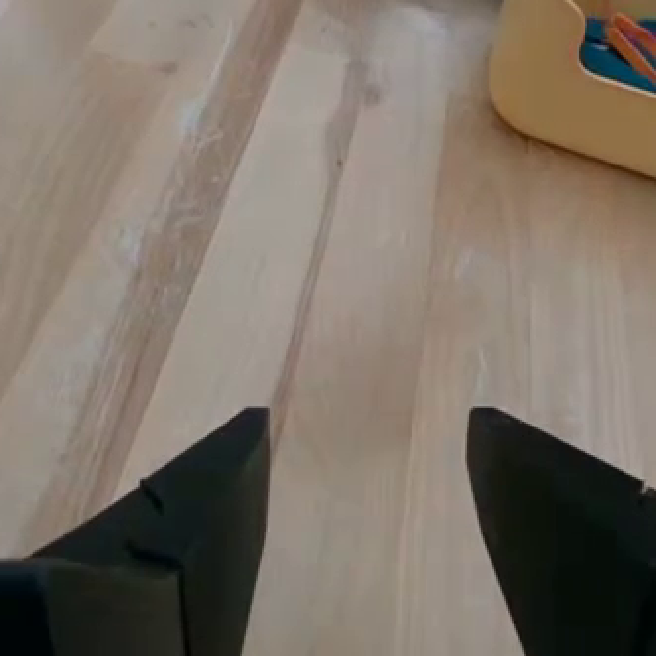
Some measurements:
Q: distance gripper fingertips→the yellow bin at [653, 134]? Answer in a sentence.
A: The yellow bin at [653, 134] is located 28.6 centimeters from the end effector's fingertips.
